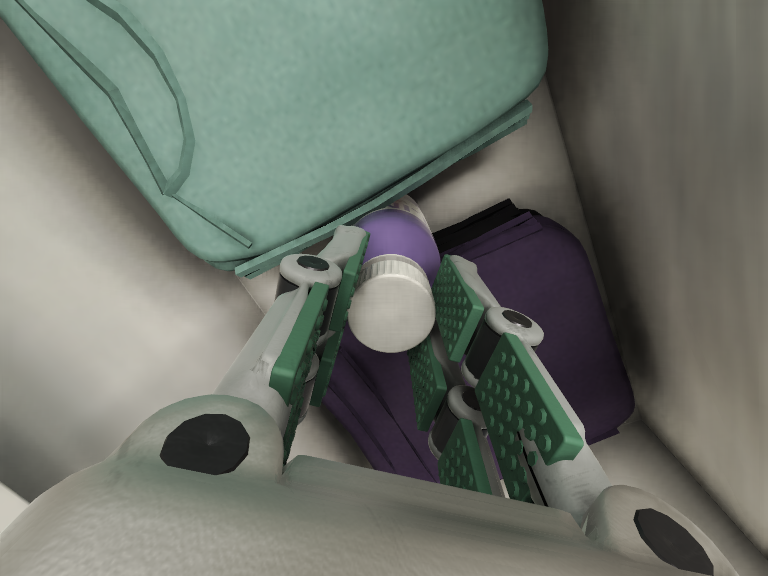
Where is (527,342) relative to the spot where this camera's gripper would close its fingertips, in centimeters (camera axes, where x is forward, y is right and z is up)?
(-4.5, 3.3, -0.2)

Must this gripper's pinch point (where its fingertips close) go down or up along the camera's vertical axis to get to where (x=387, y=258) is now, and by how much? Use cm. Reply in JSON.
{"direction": "up", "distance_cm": 2.3}

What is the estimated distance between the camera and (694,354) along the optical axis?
204 mm

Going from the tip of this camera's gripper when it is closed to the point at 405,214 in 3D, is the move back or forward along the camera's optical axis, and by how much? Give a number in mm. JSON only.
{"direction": "forward", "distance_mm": 48}

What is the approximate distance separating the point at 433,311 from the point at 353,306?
0.098 ft

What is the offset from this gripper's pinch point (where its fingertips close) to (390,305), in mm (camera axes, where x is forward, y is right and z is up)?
(-4, 0, 5)

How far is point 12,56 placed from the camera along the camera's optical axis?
0.18 metres

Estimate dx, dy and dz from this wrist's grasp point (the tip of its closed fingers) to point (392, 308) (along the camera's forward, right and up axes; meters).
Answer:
(-0.003, 0.001, 0.003)

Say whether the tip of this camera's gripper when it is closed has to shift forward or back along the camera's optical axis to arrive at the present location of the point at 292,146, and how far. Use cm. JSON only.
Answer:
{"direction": "forward", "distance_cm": 4.7}

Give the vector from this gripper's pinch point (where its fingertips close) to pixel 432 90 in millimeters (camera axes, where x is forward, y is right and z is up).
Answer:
(33, 21, 105)

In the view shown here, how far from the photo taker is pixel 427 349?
0.417 feet

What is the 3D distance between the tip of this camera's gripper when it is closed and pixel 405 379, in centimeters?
15.6

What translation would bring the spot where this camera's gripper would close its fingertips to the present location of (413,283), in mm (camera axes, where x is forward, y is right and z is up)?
(-7, 8, 13)

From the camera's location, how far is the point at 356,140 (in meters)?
0.17

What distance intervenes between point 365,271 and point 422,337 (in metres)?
0.03

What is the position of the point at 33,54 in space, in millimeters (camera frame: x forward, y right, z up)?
(161, -167, 111)

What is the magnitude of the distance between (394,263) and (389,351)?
35 millimetres

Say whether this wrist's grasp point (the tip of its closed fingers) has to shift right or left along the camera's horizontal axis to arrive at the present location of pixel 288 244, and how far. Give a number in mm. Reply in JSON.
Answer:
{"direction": "left", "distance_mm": 57}

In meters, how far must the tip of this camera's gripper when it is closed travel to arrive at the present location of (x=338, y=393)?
0.17

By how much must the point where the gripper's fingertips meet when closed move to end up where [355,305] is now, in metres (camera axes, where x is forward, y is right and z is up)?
(-0.003, -0.013, 0.005)
